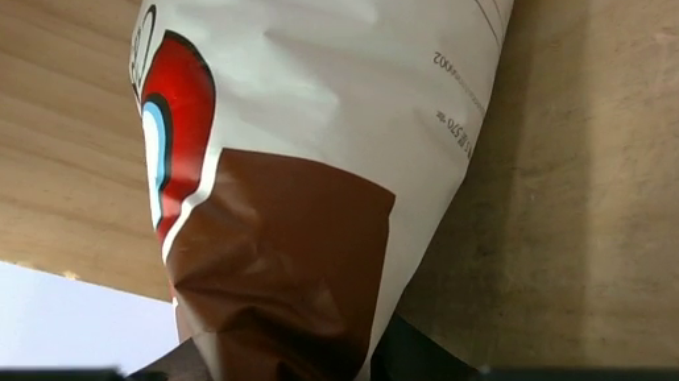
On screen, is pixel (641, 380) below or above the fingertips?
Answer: below
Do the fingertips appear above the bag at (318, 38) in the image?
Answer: no
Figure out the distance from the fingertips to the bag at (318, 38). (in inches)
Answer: 3.0
